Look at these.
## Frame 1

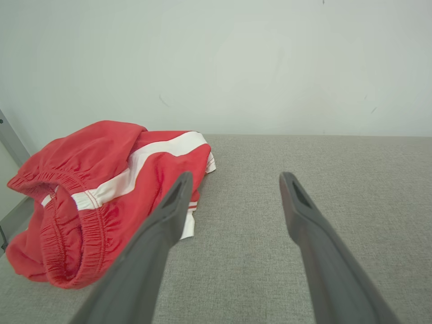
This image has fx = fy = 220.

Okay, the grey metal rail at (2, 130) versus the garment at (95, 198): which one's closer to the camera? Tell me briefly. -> The garment is closest.
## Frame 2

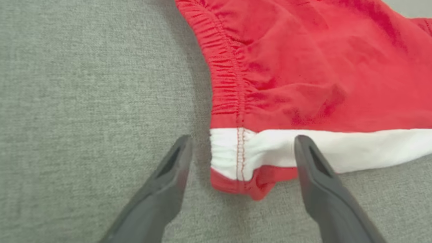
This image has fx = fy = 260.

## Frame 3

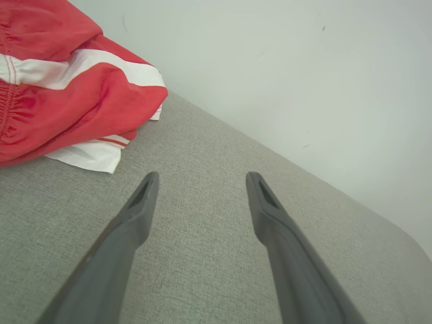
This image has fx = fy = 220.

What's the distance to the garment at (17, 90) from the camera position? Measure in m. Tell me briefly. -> 0.143 m or so.
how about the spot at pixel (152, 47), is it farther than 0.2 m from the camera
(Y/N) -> Y
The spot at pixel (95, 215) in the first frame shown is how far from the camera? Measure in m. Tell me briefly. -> 0.218 m or so.
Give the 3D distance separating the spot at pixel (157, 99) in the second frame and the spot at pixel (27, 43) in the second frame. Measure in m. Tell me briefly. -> 0.068 m or so.
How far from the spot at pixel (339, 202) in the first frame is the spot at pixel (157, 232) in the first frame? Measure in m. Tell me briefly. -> 0.261 m
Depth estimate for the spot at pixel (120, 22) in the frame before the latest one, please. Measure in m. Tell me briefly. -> Approximately 0.153 m.
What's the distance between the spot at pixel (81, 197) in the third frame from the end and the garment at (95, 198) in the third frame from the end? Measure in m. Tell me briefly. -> ~0.011 m
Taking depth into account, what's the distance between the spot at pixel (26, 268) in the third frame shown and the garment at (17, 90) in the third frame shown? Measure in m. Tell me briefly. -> Roughly 0.123 m in a straight line.
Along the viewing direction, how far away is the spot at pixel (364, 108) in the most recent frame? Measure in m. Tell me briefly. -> About 0.561 m from the camera.
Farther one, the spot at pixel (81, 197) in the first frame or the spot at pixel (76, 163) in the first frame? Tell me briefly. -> My answer is the spot at pixel (76, 163) in the first frame.
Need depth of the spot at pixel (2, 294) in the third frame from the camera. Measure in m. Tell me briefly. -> Somewhere near 0.119 m.
